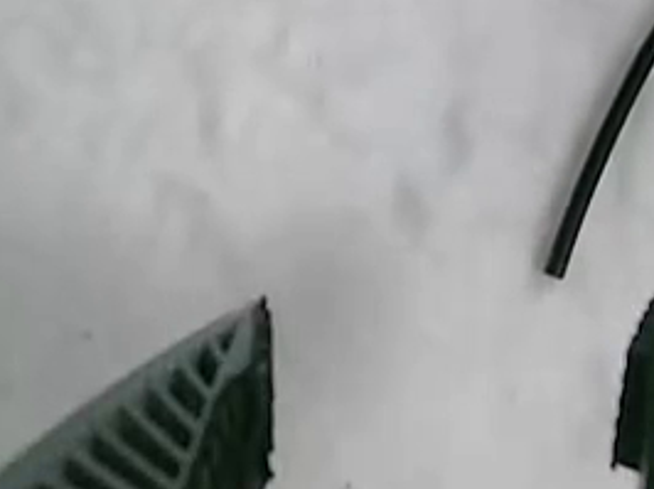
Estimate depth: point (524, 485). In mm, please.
Somewhere near 165mm.

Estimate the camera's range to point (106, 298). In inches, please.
Point (106, 298) sits about 7in away.

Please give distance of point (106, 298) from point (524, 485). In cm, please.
Roughly 7cm in a straight line.

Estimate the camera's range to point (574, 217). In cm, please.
17cm, roughly.

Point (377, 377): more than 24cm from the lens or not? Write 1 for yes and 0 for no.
0

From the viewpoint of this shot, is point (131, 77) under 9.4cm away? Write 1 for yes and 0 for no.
0

